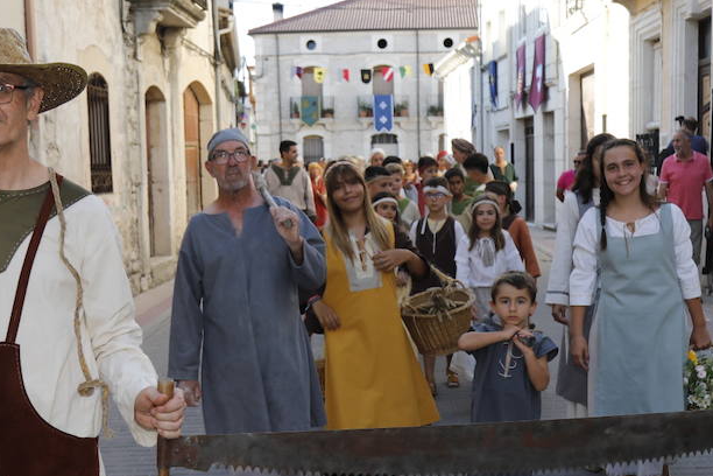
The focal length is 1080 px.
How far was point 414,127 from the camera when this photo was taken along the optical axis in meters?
60.4

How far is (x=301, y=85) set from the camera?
60514mm

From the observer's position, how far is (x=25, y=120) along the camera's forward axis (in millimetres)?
2902

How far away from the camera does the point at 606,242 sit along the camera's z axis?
507 cm

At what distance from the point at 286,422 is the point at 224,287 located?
2.17 feet

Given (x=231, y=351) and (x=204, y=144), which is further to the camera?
(x=204, y=144)

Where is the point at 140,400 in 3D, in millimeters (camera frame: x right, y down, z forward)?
(-513, 388, 2589)

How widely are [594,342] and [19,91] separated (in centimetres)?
321

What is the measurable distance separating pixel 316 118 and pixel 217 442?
57.9 metres

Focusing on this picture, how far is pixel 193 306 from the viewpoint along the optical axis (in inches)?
191

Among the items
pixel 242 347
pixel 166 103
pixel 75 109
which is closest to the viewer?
pixel 242 347

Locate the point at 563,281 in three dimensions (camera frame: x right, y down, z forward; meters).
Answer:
(1.04, 0.22, 5.42)

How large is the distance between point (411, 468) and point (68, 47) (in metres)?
10.5

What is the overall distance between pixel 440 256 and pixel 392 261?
249 centimetres

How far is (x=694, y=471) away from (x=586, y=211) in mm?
1940

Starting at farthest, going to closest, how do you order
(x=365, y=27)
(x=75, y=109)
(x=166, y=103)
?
(x=365, y=27) → (x=166, y=103) → (x=75, y=109)

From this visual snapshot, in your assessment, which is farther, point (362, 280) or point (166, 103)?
point (166, 103)

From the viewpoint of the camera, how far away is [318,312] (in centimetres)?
528

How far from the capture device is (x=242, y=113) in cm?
4060

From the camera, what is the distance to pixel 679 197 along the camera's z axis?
39.8 ft

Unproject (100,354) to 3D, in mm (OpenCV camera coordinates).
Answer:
(-658, 301, 2823)

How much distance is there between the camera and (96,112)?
47.0 ft

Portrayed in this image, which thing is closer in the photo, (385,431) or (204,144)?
(385,431)
